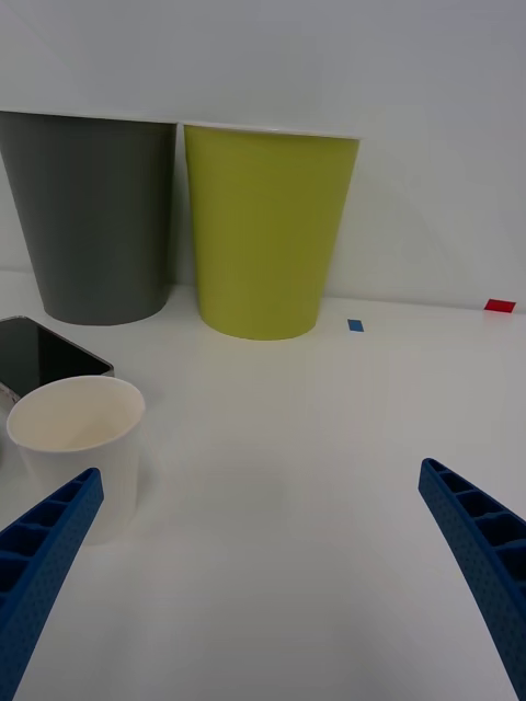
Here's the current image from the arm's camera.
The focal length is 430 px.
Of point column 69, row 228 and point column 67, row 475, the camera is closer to point column 67, row 475.
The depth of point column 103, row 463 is 225 mm.
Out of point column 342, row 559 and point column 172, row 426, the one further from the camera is point column 172, row 426.
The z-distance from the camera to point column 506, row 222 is 610 mm.
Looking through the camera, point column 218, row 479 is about 315 mm away.
